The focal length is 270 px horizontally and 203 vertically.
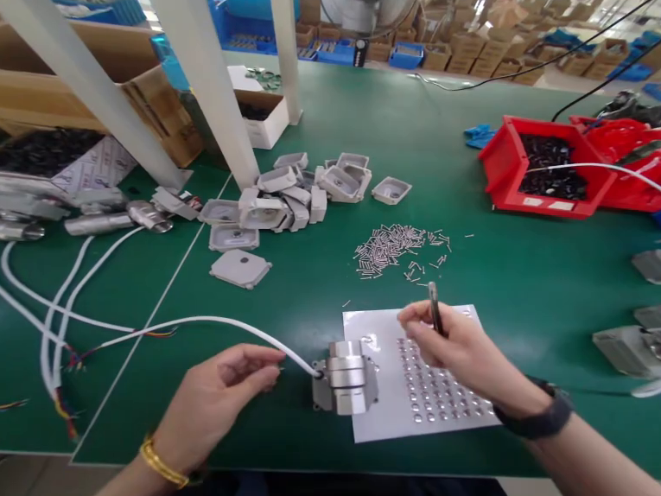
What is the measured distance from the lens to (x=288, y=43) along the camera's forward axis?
0.45 m

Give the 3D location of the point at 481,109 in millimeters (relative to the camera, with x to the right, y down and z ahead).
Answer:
(536, -651, 853)

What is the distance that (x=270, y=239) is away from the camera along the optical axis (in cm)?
43.6

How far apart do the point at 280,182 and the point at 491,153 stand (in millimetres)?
466

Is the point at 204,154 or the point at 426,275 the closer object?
the point at 426,275

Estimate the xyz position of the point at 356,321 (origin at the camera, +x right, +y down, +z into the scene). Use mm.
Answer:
(34, 124, 361)

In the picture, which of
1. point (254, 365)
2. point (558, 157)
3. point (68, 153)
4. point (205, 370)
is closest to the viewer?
point (205, 370)

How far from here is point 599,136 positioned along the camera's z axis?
45.4 cm

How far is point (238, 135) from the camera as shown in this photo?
1.105ft

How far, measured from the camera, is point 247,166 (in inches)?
15.20

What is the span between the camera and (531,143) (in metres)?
0.48

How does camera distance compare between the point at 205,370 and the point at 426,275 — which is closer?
the point at 205,370

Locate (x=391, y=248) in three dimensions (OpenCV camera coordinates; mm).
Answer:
(98, -1, 426)

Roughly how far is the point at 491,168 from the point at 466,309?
0.40m

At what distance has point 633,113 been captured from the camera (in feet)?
2.18

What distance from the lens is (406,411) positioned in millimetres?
316

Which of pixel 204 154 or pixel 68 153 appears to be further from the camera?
pixel 204 154

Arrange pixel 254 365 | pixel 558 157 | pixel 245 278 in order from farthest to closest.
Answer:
pixel 558 157 > pixel 245 278 > pixel 254 365

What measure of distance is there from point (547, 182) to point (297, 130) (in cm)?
55.0

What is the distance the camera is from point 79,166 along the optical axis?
0.40 meters

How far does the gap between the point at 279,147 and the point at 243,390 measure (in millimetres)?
556

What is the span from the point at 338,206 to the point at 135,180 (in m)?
0.37

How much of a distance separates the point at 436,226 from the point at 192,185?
479 mm
